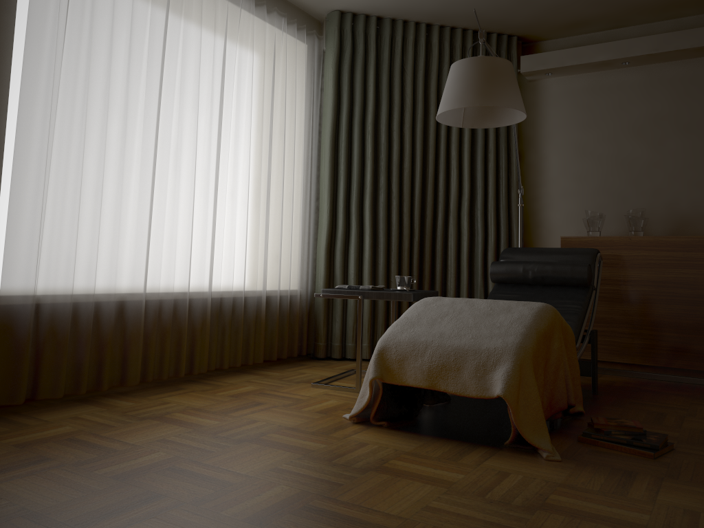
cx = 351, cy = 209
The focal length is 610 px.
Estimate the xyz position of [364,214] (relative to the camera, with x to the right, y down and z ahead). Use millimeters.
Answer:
(90, 39, 4292)

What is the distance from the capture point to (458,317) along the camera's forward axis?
2527 millimetres

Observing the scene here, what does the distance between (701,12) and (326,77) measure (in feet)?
8.68

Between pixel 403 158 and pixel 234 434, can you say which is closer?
pixel 234 434

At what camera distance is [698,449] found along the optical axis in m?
2.27

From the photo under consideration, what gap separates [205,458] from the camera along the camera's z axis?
6.52 feet

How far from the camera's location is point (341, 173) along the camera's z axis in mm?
4281

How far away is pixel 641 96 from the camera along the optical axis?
440cm

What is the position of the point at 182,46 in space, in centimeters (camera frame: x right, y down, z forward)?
(-91, -88, 328)

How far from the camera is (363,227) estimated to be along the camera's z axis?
4298 mm

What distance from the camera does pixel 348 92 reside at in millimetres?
4326

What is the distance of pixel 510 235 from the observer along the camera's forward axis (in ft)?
15.0

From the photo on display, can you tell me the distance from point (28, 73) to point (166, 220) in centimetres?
96

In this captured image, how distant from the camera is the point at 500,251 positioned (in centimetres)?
452

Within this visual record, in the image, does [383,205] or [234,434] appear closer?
[234,434]

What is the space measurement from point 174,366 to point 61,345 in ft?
2.27

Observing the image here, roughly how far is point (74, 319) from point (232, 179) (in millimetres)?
1215

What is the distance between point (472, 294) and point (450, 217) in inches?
23.3

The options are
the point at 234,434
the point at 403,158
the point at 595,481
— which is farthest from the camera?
the point at 403,158

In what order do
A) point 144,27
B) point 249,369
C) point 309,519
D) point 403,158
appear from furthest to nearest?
point 403,158, point 249,369, point 144,27, point 309,519

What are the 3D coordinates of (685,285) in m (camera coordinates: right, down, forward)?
(2.06, 0.47, 3.75)

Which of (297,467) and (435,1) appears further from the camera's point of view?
(435,1)

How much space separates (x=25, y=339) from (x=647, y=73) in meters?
4.24
